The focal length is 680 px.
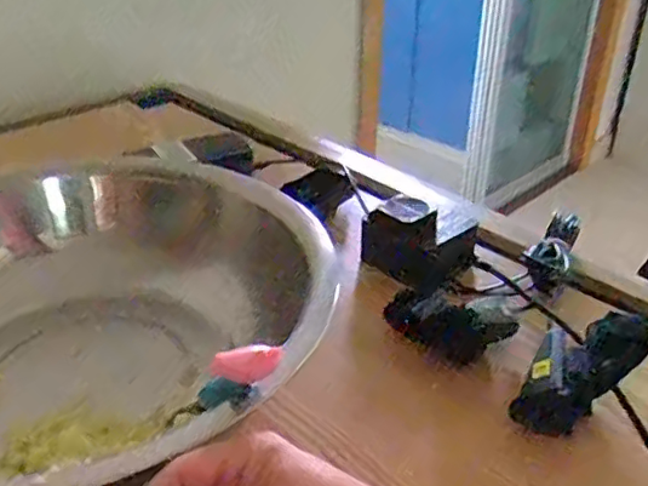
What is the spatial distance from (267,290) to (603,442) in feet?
0.845

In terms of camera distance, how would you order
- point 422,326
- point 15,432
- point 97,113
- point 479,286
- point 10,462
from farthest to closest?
point 97,113
point 479,286
point 422,326
point 15,432
point 10,462

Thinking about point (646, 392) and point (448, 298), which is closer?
point (646, 392)

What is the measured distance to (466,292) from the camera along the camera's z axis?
556 millimetres

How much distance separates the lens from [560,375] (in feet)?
1.389

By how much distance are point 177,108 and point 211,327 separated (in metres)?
0.453

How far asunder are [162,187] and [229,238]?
3.09 inches

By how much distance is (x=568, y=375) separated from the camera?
42.2 cm

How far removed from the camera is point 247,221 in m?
0.521

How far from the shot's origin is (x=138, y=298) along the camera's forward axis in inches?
20.86

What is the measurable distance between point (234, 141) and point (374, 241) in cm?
21.7

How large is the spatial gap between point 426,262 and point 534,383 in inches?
6.50

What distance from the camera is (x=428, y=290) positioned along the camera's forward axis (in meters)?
0.575

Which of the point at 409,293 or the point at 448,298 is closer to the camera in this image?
the point at 409,293

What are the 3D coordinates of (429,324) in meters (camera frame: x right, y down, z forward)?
(0.078, 0.060, 0.499)

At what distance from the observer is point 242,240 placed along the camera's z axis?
524 millimetres

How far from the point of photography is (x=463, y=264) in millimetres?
551

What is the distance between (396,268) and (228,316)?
156 millimetres

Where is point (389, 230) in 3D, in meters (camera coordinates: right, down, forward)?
(0.056, -0.010, 0.575)

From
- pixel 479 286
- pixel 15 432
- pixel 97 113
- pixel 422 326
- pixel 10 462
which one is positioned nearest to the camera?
pixel 10 462

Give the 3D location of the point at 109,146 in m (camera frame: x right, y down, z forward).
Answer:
(-0.274, -0.124, 0.884)

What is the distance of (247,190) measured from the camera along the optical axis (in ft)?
1.719

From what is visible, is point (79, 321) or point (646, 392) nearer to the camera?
point (646, 392)
